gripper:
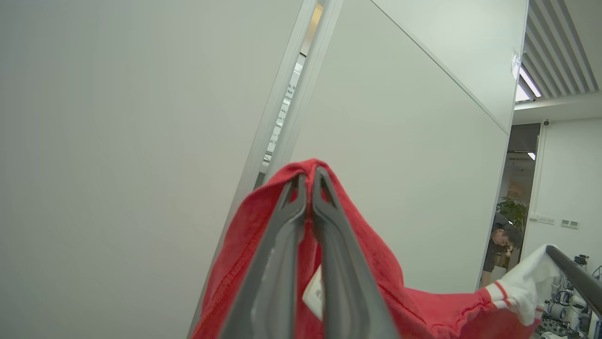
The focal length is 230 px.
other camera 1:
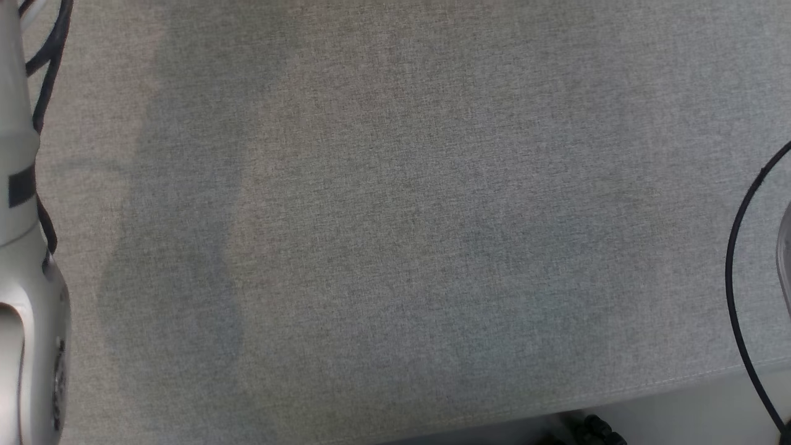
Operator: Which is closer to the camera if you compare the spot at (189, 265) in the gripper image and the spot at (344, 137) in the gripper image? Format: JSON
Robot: {"value": "spot at (189, 265) in the gripper image"}
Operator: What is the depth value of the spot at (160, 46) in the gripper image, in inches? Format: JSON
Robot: {"value_in": 14.4}
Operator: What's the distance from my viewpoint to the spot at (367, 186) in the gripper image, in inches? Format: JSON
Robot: {"value_in": 21.7}
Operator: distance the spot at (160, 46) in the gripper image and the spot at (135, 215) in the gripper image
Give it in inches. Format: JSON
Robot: {"value_in": 10.7}
